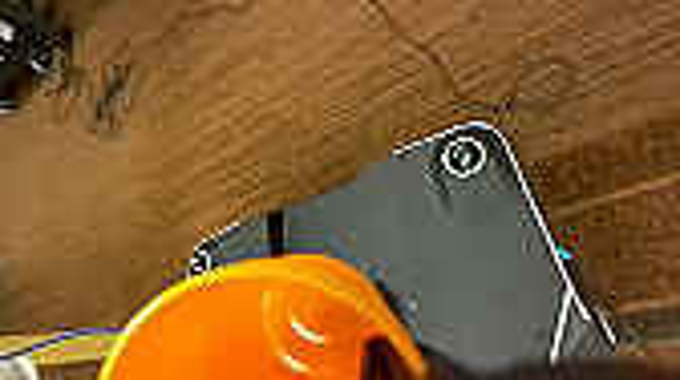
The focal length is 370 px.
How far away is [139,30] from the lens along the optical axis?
1.39 m

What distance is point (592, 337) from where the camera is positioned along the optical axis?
395 mm

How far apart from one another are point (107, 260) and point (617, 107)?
1459 millimetres

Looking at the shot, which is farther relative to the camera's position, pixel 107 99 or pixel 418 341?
pixel 107 99

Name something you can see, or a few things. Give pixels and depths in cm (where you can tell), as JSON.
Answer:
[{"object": "orange bowl", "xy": [252, 325]}, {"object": "brown floor", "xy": [204, 131], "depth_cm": 110.9}]

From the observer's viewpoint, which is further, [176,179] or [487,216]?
[176,179]

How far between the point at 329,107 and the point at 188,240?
563 mm

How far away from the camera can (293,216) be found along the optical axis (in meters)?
0.73

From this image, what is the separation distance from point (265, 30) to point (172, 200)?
1.916 feet

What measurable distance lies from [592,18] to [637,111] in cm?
18.4

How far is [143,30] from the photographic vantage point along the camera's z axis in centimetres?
137.5

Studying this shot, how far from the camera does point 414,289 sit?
48.1 centimetres

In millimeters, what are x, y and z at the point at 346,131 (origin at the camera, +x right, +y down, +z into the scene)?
(16, -140, 869)

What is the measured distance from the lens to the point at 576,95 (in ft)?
2.15

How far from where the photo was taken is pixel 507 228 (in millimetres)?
444

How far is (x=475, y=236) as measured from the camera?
46.1 cm

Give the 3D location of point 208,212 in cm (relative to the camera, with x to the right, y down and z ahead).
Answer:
(-37.2, 6.4, 104.0)

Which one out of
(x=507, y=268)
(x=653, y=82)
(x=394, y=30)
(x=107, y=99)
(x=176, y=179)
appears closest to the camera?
(x=507, y=268)
